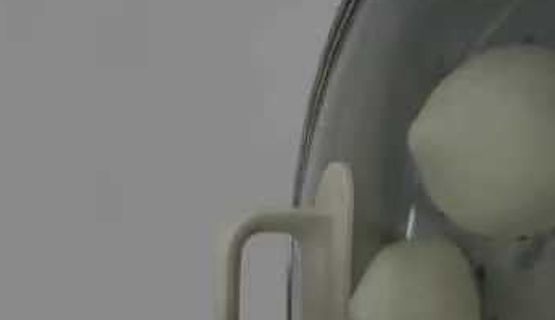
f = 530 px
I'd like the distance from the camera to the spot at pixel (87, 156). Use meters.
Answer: 0.448 meters.
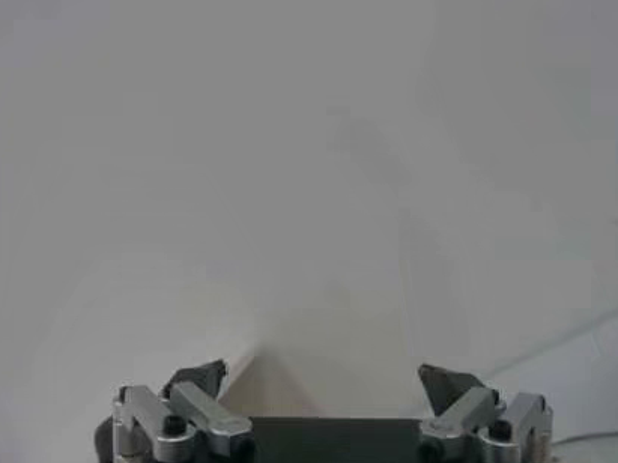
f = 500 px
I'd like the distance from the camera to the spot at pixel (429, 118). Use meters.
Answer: 0.642 meters.
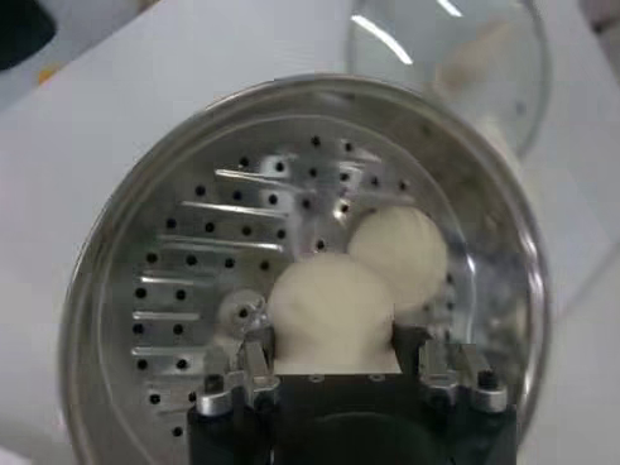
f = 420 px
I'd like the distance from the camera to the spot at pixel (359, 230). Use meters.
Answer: 0.302 meters.
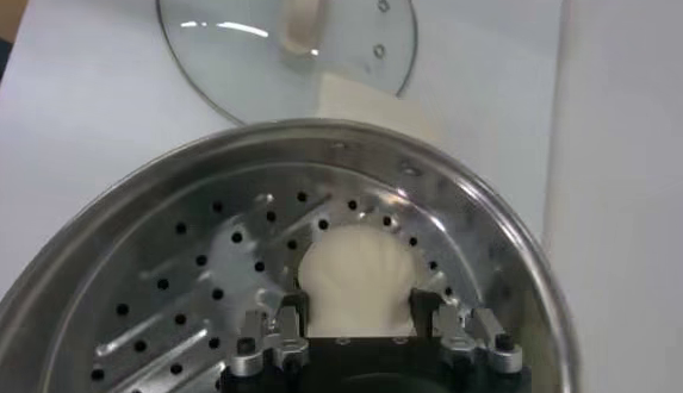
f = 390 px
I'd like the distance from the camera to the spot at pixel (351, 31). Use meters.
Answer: 0.454 meters.
